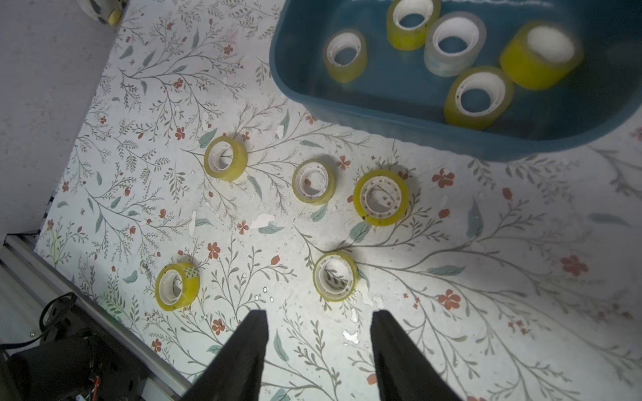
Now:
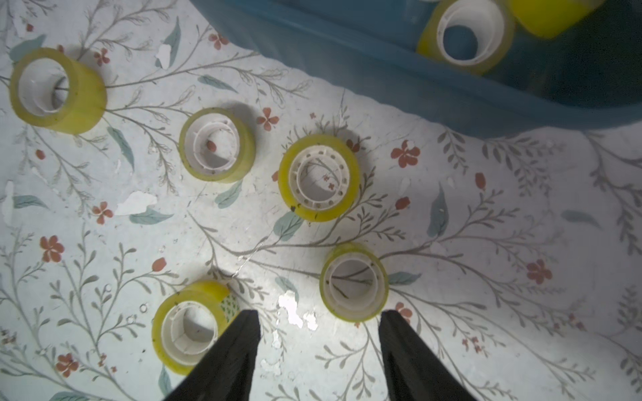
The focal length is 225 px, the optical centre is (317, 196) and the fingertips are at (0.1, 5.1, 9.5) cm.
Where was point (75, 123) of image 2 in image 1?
[233, 175]
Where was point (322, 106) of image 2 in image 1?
[379, 151]
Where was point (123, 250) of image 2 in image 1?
[254, 250]
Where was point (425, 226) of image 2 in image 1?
[464, 230]
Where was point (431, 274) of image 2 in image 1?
[474, 267]
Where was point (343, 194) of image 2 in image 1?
[398, 208]
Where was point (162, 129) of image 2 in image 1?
[278, 174]
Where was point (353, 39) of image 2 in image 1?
[396, 119]
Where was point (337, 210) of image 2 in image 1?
[394, 218]
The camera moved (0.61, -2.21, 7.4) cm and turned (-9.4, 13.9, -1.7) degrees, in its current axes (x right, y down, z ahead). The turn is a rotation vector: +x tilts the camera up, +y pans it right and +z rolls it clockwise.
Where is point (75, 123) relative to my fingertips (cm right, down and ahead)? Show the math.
In image 1: (233, 175)
Lens distortion: small
With the camera's turn undone = (233, 175) rotated by (9.4, -13.9, 1.7) degrees = (160, 127)
Disparity in x = 160 - 75 = 85 px
Pixels from centre = 160 - 317 = -157 px
Depth = (focal length * move right - pixels from centre * move ahead) / disparity = (225 * 0.61 - (-157) * 7.4) / 85 = (137.25 - (-1161.8)) / 85 = 1299.05 / 85 = 15.3 cm
Right of the camera: about -16.5 cm
Down from the camera: about -4.6 cm
From the fingertips = (right, down, depth) - fingertips = (-16.5, -4.6, 15.3) - (0.1, 5.1, 9.5) = (-16.6, -9.7, 5.8) cm
Between the fingers? no
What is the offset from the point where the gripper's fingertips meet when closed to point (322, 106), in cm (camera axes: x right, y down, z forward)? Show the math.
In image 1: (379, 151)
Lens distortion: small
With the camera's turn undone = (379, 151) rotated by (9.4, -13.9, 1.7) degrees = (326, 114)
Disparity in y = 114 - 106 = 8 px, too small to triangulate
Depth: about 15.0 cm
Right of the camera: about 0.3 cm
Down from the camera: about -5.6 cm
From the fingertips = (right, down, depth) - fingertips = (0.3, -5.6, 15.0) - (0.1, 5.1, 9.5) = (0.2, -10.7, 5.5) cm
Between the fingers? no
